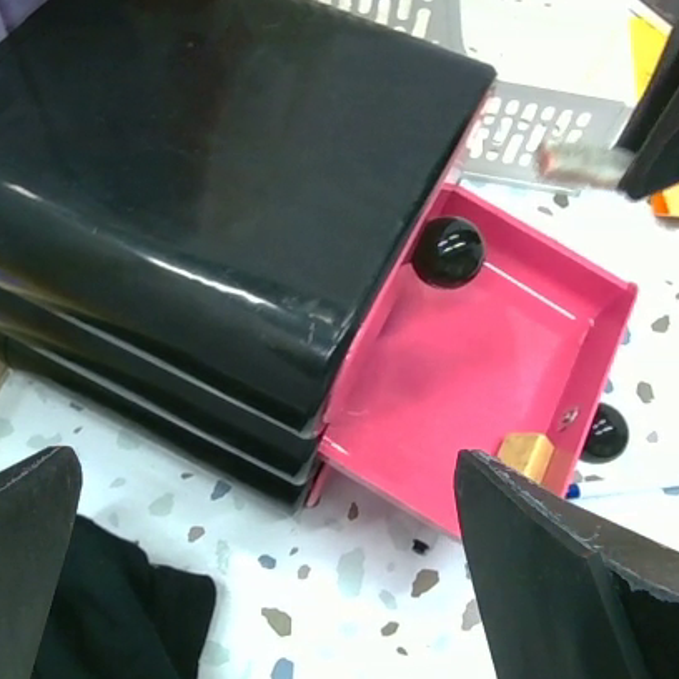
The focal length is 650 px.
Is the horizontal gap from the black cloth seen at [117, 641] to the left edge bigger than half the image width? No.
In an unaltered print of this photo, which half, right or left, should you tell a friend to check for the part of the box seen at [190, 198]? Left.
